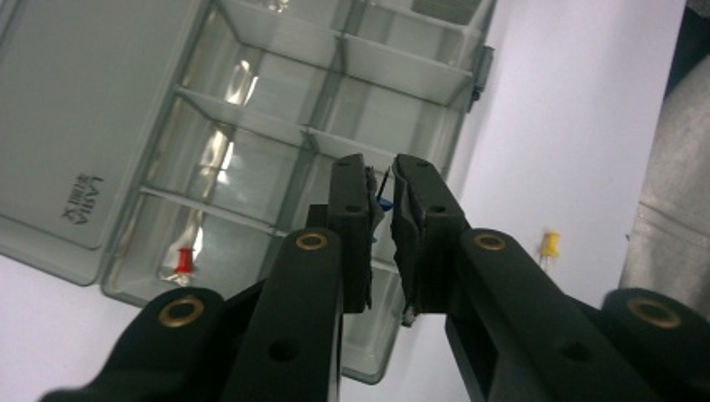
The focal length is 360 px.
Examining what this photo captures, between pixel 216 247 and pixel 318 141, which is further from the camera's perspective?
pixel 216 247

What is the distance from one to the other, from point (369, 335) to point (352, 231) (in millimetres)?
135

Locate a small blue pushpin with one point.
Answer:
(382, 201)

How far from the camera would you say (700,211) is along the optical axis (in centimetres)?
23.7

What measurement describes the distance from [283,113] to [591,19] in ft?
0.630

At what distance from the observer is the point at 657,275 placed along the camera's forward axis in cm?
23.4

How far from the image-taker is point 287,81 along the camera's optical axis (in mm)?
208

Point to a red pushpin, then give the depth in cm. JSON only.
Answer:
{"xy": [185, 262], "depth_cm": 19.2}

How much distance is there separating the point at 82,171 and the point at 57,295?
6.9cm

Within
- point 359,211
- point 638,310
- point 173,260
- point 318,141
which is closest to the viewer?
point 638,310

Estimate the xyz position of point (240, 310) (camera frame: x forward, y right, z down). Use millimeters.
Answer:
(69, -22, 21)

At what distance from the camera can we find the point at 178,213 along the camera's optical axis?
0.200 m

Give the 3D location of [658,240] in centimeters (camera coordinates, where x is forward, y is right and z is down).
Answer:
(23.6, 20.1, 2.7)

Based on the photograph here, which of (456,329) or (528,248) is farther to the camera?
(528,248)

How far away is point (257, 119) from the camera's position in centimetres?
17.5

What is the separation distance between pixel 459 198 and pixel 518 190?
3.4 centimetres

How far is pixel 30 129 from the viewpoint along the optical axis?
0.662 feet

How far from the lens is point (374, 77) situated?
20.1 cm

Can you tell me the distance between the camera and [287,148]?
204 mm
